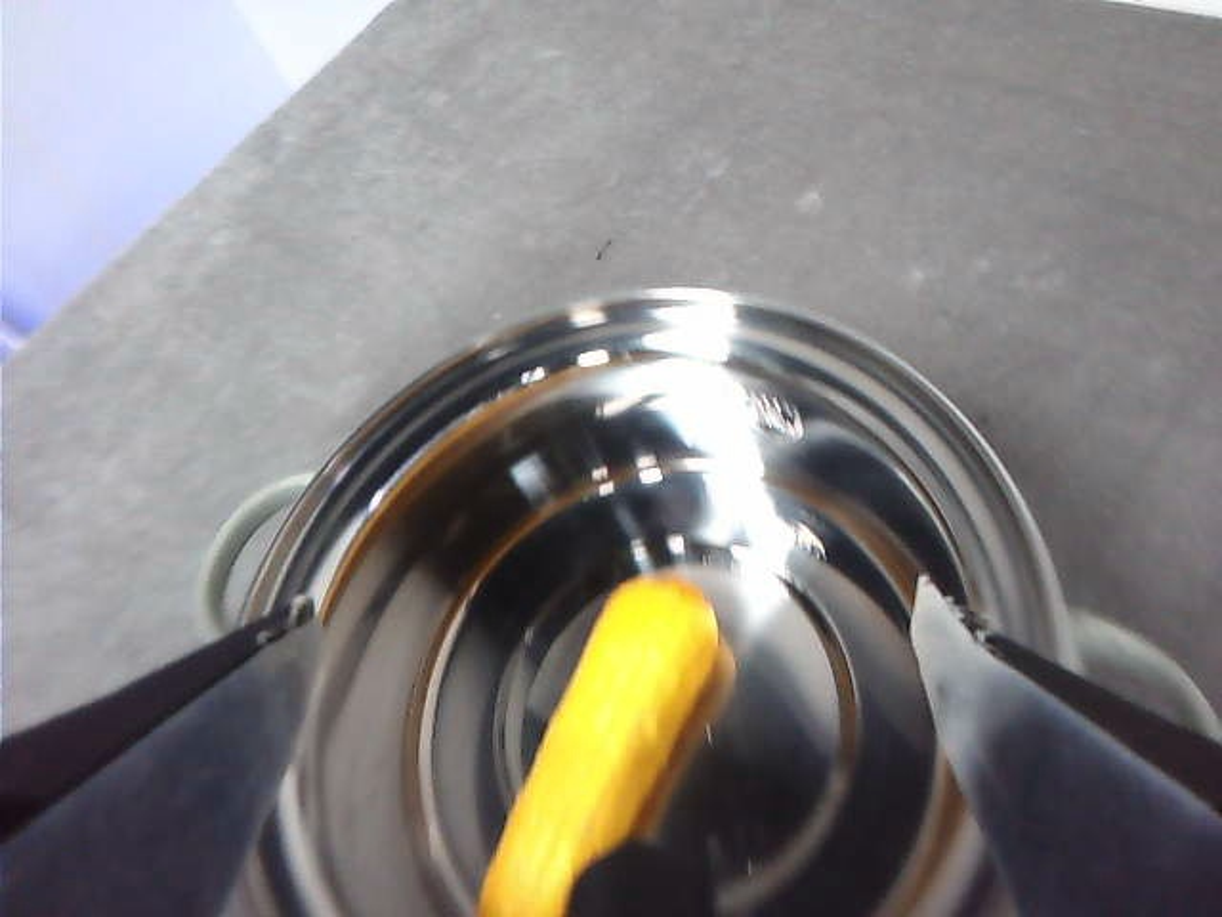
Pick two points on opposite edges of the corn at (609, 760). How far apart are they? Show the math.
Real span ~ 5.0 cm
Edges: (544, 730), (671, 789)
Span in the image = sqrt((671 - 544)**2 + (789 - 730)**2) = 140 px
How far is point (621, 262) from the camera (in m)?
0.49
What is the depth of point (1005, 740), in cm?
10.8
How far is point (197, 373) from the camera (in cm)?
53.4
